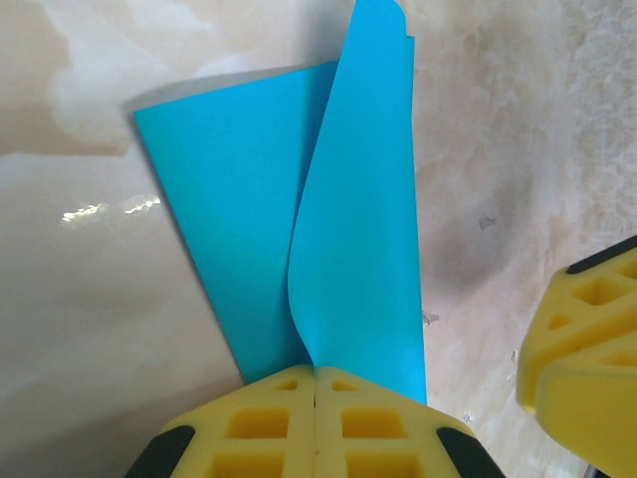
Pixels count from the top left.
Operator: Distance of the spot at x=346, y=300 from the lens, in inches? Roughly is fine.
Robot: 4 in
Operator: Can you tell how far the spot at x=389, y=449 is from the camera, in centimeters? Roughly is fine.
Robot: 6 cm
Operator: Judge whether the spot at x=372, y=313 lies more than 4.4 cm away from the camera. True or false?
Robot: True
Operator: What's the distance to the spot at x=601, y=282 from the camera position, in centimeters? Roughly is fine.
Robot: 9 cm
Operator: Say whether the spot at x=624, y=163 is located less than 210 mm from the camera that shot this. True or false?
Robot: False
